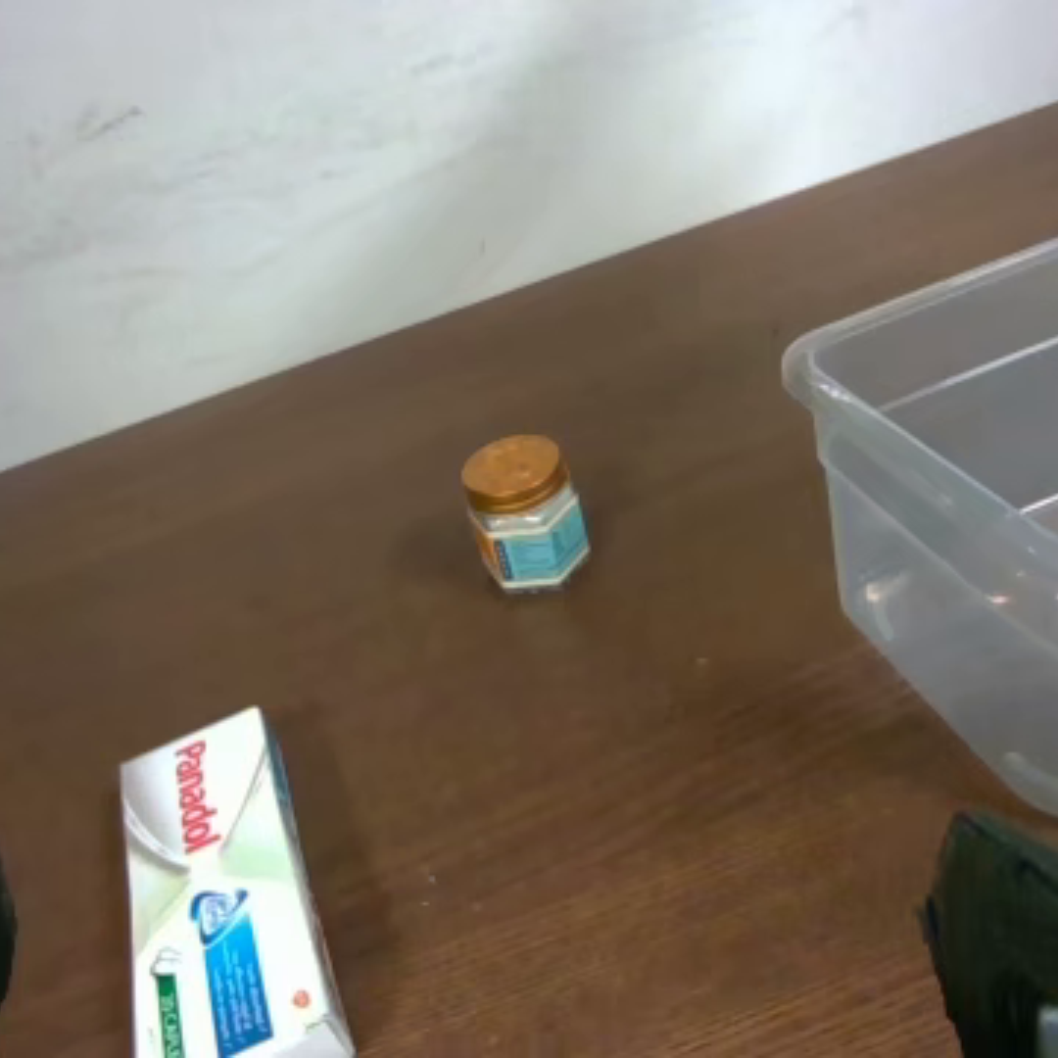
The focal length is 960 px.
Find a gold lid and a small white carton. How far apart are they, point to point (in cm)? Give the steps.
Gold lid: pixel (512, 471), depth ≈ 36.8 cm
Small white carton: pixel (236, 997), depth ≈ 24.2 cm
Offset across the image ≈ 16.0 cm
Depth offset = 36.8 − 24.2 = 12.6 cm
Straight-line distance = √(offset across the image² + depth offset²) = √(16.0² + 12.6²) = 20.4 cm
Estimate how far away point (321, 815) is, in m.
0.32
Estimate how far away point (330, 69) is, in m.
0.54
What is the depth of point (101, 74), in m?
0.51
